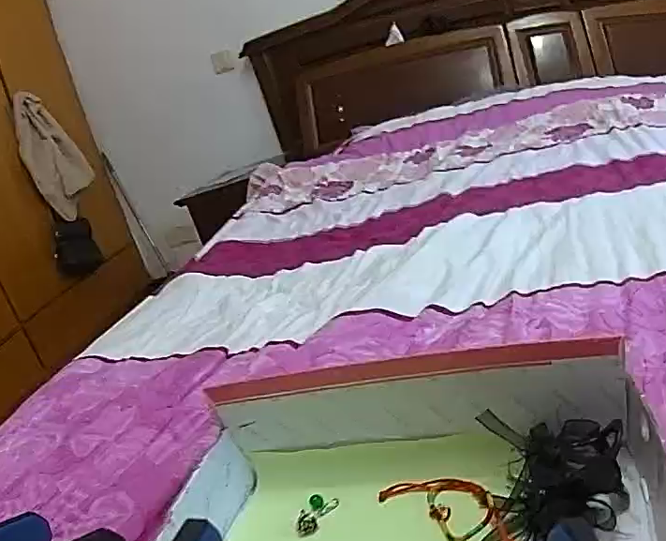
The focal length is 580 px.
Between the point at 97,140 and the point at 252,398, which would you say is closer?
the point at 252,398

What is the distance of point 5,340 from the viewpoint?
6.139 feet

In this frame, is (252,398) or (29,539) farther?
(252,398)

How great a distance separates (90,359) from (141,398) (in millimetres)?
190

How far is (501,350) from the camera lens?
0.299 meters

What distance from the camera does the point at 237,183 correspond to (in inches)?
75.52

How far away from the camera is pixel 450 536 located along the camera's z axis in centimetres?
28.7

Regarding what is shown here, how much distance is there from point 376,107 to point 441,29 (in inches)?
13.86

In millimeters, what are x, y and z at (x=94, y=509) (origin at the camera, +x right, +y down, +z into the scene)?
(-199, 184, 410)

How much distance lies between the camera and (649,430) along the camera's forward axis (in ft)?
0.839

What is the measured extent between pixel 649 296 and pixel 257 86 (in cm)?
190.9

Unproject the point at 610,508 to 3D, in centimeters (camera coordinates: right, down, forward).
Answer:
(14.2, 11.7, 25.0)

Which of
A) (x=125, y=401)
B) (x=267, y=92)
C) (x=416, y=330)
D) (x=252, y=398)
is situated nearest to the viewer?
(x=252, y=398)

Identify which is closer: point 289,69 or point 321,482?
point 321,482

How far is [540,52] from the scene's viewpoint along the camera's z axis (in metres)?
1.658

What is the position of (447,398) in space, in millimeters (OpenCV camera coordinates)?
(67, 74, 327)

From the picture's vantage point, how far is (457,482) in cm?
32.4

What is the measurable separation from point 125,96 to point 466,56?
1.423m

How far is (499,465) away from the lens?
32.5 centimetres

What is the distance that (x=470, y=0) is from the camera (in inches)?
68.24

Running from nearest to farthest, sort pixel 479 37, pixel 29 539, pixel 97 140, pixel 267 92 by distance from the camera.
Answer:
pixel 29 539, pixel 479 37, pixel 267 92, pixel 97 140

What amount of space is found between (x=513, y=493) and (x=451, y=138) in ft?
3.999

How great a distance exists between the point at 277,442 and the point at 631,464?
0.234 metres
